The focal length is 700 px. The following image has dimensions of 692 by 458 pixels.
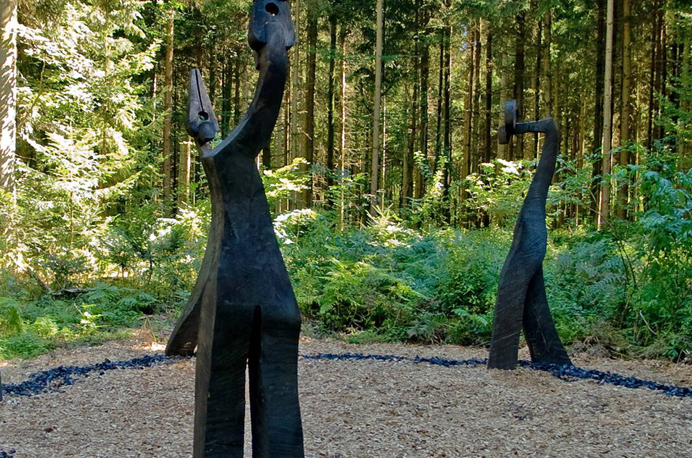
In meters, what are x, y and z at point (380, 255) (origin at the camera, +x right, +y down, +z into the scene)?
(0.51, 0.39, 10.29)

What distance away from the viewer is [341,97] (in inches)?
883

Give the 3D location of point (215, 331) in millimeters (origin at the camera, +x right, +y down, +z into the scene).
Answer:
(-605, 482, 3351)

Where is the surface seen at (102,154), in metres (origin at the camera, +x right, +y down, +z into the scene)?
(-5.02, -1.56, 14.90)

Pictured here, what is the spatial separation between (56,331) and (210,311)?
5767 mm

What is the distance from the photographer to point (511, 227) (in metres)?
11.7

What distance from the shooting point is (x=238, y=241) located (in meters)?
3.45

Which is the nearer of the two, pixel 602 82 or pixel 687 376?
pixel 687 376

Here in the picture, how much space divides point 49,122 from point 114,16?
272 cm

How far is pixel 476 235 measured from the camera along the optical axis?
1135 cm

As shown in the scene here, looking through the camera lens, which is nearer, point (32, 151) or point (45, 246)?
point (45, 246)

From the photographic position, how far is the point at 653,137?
20.0 metres

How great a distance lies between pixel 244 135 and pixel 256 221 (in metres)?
0.43

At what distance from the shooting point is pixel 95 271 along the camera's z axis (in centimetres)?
1135

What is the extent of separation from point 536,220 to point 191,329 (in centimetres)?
355

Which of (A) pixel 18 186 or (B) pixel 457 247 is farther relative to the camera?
(A) pixel 18 186

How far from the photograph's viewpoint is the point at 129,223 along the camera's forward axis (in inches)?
506

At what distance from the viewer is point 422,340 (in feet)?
28.3

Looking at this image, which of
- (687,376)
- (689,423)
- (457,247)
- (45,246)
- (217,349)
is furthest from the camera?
(45,246)

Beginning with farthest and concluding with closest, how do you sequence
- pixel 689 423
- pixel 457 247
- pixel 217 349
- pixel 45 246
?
pixel 45 246 → pixel 457 247 → pixel 689 423 → pixel 217 349

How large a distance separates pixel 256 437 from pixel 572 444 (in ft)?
7.62

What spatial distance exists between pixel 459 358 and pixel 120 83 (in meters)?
10.3

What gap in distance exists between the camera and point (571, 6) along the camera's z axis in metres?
17.8
